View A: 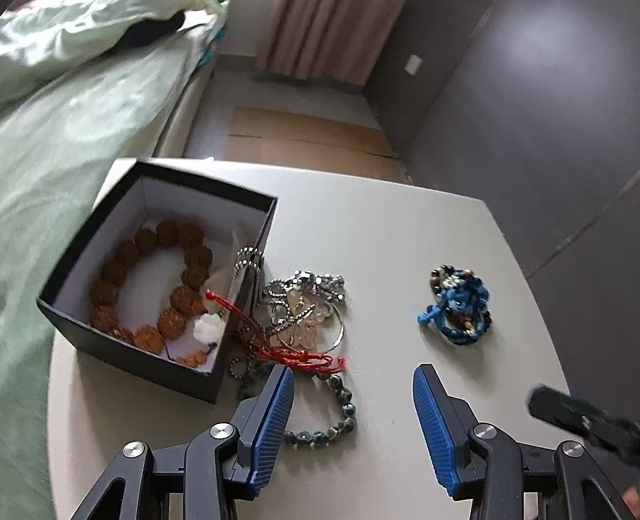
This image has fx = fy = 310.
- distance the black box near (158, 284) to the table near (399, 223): 222 millimeters
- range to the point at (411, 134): 1147 millimeters
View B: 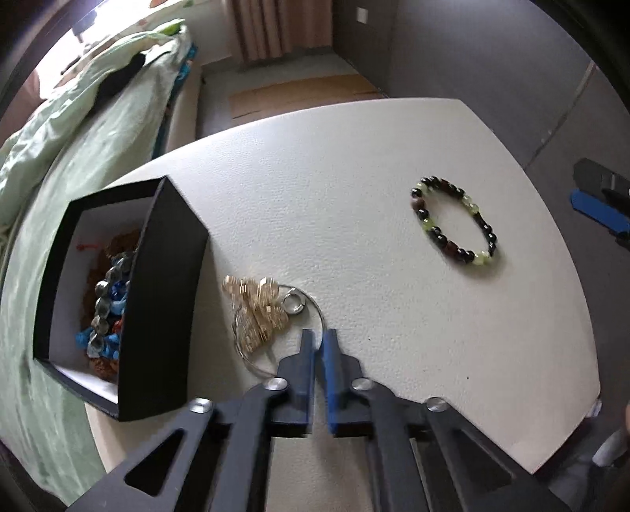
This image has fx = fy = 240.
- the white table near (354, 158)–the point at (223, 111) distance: 1067 millimeters
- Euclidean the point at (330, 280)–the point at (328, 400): 74 millimeters
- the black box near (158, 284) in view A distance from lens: 187 millimeters
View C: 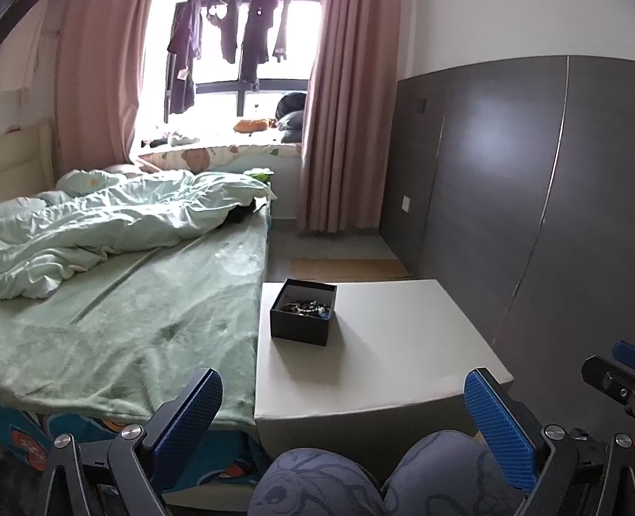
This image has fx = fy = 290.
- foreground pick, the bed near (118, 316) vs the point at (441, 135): The bed near (118, 316)
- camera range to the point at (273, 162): 1947 millimeters
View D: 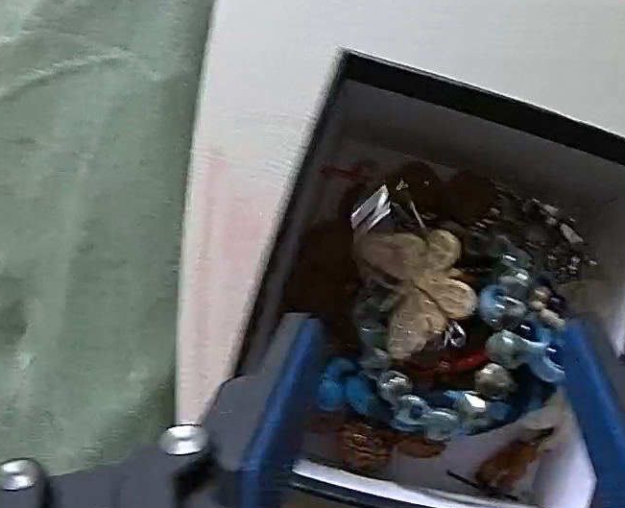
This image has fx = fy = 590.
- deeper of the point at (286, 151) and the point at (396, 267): The point at (286, 151)
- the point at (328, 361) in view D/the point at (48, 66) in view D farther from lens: The point at (48, 66) in view D
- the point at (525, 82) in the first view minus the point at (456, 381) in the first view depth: 399 millimeters
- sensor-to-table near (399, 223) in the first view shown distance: 297 millimeters
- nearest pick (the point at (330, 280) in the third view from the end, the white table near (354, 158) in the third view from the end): The point at (330, 280) in the third view from the end
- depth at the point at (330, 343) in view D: 185 millimeters
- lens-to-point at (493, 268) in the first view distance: 299 millimeters
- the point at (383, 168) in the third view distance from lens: 1950 millimeters
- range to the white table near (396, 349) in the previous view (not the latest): 491 millimeters
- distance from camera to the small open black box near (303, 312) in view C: 516 millimeters
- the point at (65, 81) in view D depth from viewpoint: 228 millimeters
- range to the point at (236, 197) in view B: 159 millimeters
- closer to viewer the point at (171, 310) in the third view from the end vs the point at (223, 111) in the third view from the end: The point at (171, 310) in the third view from the end
